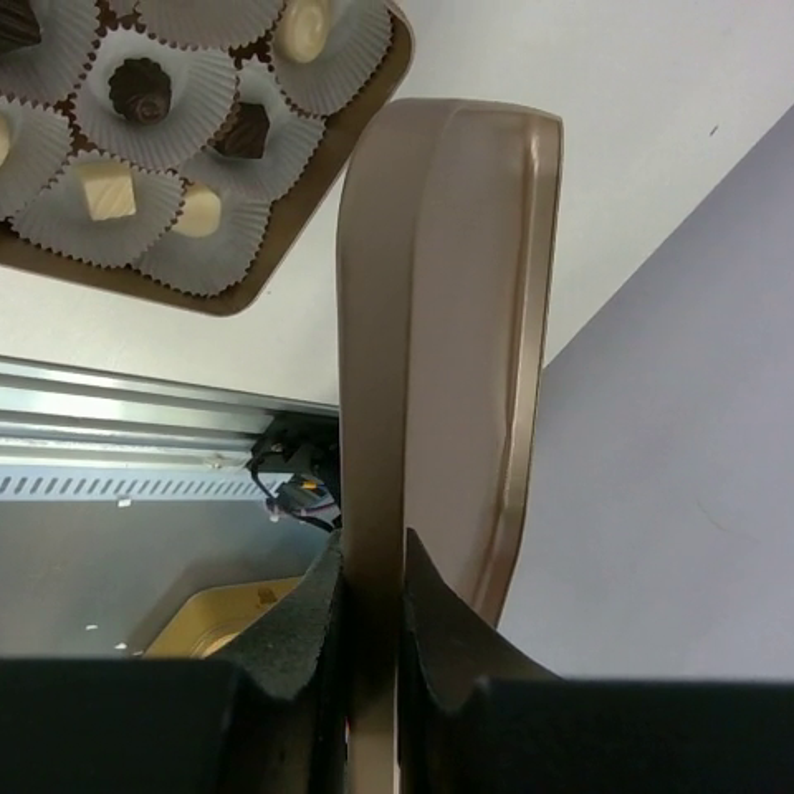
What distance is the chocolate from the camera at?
30.6 centimetres

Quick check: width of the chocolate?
2.8 centimetres

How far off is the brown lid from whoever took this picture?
18.7 centimetres

